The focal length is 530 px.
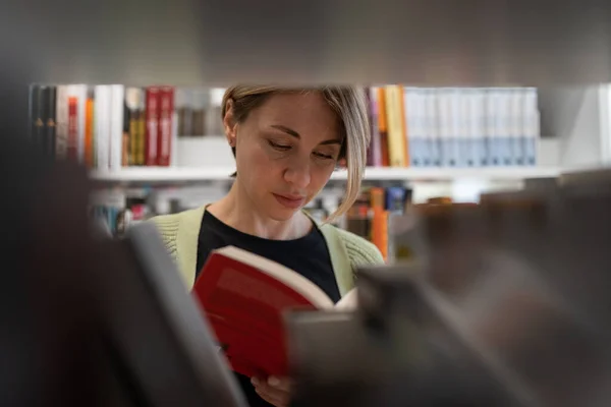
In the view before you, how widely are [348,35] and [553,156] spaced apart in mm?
2253

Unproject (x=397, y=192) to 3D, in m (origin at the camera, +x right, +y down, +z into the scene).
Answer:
(0.37, -0.04, 2.13)

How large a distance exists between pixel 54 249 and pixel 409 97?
6.63 feet

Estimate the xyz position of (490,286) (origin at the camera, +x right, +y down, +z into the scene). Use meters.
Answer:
(0.10, 0.04, 0.28)

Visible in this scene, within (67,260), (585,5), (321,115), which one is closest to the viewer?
(67,260)

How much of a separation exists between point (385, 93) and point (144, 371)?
1.98 metres

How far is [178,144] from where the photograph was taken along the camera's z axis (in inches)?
86.7

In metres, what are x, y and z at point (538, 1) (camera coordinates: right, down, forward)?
(0.13, -0.11, 0.30)

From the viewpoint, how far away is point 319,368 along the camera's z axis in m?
0.26

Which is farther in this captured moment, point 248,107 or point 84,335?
point 248,107

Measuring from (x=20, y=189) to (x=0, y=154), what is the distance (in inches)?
0.7

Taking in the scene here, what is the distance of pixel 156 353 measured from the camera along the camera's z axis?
0.82 ft

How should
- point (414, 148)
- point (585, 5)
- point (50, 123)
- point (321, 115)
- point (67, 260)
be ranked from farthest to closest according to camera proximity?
point (414, 148)
point (321, 115)
point (50, 123)
point (585, 5)
point (67, 260)

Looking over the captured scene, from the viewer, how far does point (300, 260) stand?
133 centimetres

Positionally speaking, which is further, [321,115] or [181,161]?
[181,161]

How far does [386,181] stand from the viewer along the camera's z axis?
225cm

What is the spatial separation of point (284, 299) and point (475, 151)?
1.82 m

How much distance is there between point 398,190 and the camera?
2143mm

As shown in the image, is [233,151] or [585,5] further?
[233,151]

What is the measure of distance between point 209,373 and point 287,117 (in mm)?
889

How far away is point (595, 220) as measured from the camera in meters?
0.29

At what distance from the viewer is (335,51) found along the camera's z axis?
373 millimetres

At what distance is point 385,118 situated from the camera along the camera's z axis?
2139 millimetres
